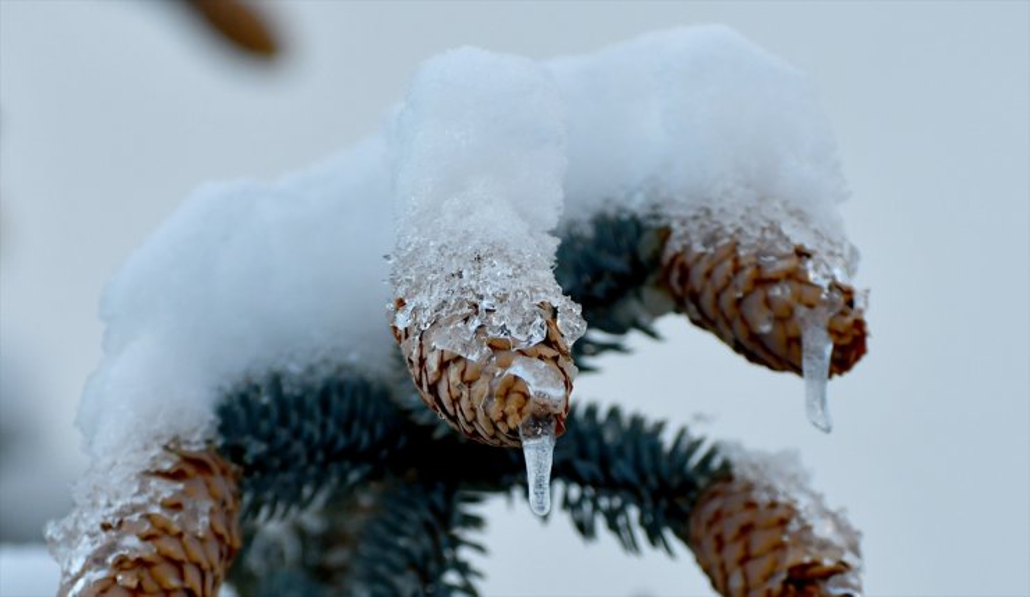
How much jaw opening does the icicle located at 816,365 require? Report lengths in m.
Roughly 0.005 m
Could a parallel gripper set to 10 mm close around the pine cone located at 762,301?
No
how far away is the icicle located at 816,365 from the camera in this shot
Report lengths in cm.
Roughly 32.0 cm
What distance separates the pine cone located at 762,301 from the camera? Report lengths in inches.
Roughly 12.8 in
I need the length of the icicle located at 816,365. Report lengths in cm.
Roughly 2.3 cm
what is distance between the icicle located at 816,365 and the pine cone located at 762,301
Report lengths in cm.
Roughly 1.6 cm
